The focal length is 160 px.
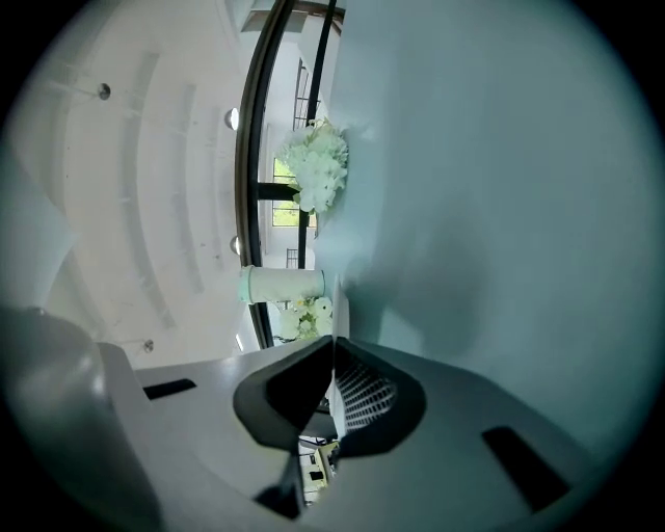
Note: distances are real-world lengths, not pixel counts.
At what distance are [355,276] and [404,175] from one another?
118mm

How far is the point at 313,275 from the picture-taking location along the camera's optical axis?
34.4 cm

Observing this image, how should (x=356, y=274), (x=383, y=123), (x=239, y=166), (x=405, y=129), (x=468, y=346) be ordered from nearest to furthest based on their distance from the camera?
(x=468, y=346) < (x=405, y=129) < (x=383, y=123) < (x=356, y=274) < (x=239, y=166)

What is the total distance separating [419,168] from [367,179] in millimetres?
72

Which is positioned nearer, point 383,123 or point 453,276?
point 453,276

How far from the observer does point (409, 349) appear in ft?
0.31

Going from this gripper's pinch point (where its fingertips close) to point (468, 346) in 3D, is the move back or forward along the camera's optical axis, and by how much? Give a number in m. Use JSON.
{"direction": "back", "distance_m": 0.051}

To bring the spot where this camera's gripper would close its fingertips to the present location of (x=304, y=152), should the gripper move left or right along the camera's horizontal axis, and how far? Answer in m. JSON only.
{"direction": "left", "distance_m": 0.032}

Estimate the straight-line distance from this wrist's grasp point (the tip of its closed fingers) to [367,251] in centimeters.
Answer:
8.9

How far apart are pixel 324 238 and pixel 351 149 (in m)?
0.18

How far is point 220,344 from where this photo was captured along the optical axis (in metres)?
2.79

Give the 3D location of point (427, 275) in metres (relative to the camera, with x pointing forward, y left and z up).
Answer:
(0.083, -0.054, -0.007)

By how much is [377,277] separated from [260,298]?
0.28 meters

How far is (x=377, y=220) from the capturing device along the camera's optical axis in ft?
0.44

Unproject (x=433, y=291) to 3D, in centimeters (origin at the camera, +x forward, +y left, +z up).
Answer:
(7.8, -5.6, -1.6)

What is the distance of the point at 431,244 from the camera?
7.9cm

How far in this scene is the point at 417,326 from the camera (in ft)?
0.29

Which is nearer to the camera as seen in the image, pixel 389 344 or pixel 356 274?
pixel 389 344

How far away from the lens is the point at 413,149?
8.4 cm

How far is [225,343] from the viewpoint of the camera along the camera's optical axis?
2893 millimetres

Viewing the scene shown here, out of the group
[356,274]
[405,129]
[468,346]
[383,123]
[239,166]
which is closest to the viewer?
[468,346]

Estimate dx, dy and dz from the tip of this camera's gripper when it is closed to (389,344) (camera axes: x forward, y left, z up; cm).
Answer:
(1.0, -5.2, -1.4)

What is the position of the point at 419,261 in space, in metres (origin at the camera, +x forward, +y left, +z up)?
(0.089, -0.052, 0.001)

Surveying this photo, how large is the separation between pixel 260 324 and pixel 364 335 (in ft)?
2.19

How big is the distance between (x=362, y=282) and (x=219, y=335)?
420.9 centimetres

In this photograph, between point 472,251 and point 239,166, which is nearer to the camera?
point 472,251

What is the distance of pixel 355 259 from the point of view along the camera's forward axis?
0.18 meters
